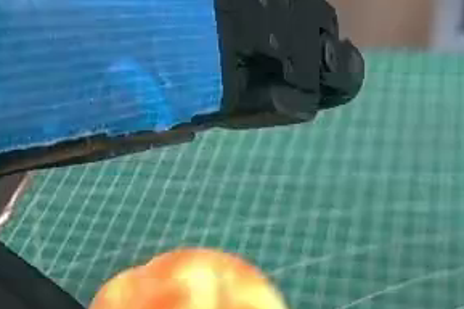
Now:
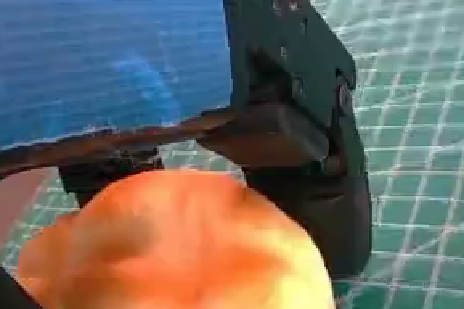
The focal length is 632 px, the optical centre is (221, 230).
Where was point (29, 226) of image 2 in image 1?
out of view
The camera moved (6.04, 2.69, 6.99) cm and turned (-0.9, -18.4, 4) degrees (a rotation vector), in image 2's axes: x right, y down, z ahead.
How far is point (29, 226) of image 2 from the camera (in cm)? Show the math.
Same point in image 1: out of view, so can't triangulate
Depth by eye ≈ 24.4 cm
